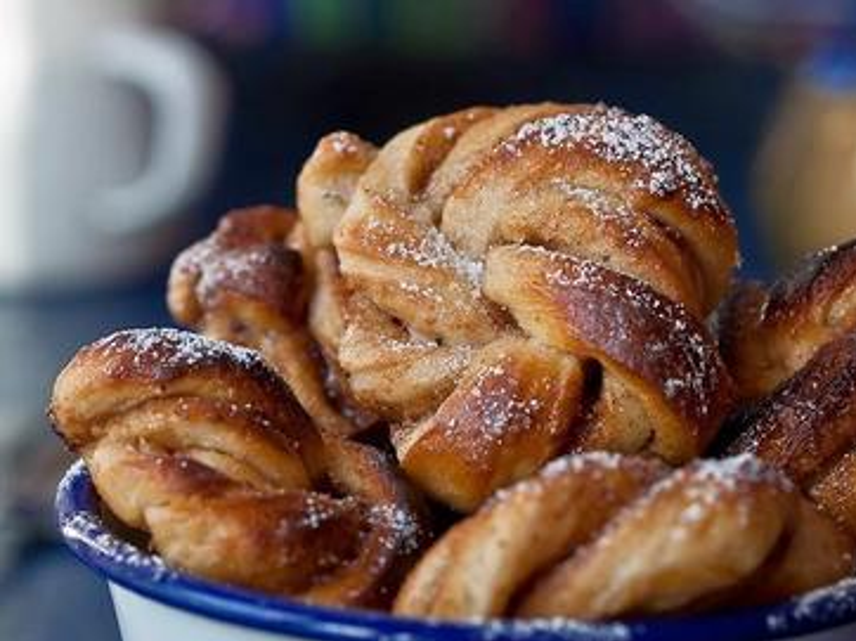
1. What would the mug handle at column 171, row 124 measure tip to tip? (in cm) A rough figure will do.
Estimated 7 centimeters.
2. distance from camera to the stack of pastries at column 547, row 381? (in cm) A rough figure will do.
50 centimeters, roughly.
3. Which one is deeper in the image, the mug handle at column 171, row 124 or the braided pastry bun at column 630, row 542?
I'd go with the mug handle.
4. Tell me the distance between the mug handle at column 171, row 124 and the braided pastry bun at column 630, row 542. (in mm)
Best guess: 651 millimeters.
